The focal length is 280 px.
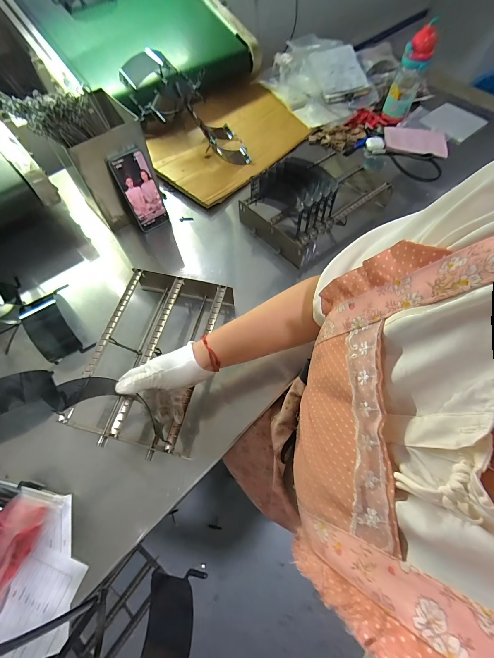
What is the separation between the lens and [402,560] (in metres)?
0.181

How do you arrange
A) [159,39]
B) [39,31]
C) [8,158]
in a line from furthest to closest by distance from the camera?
1. [159,39]
2. [39,31]
3. [8,158]

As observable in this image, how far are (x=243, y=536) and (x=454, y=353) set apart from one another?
1.207m

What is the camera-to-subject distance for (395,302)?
23.7cm

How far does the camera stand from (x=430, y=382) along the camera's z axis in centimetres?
20.6

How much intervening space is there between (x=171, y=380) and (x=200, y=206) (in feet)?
1.695

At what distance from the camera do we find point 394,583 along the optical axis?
178 mm

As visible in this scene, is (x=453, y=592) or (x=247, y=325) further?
(x=247, y=325)

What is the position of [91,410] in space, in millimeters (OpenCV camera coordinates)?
(-274, 144, 496)

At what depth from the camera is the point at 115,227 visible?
2.235 feet

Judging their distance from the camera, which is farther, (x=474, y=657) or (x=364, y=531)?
(x=364, y=531)

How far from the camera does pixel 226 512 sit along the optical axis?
1.116 m

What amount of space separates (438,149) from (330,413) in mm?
955

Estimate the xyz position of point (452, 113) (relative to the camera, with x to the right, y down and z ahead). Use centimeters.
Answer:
(65.2, -68.6, 89.6)

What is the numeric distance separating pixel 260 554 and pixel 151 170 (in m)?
1.308

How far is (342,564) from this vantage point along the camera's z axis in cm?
20.9

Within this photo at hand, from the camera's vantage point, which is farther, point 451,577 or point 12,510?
point 12,510

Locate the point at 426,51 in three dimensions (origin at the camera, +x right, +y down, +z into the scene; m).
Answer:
(0.482, -0.744, 0.756)

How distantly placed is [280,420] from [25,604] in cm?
42.2

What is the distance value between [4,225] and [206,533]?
1176mm

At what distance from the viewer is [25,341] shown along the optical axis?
0.552m

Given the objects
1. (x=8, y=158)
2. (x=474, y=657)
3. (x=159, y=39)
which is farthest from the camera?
(x=159, y=39)

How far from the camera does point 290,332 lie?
0.403 meters
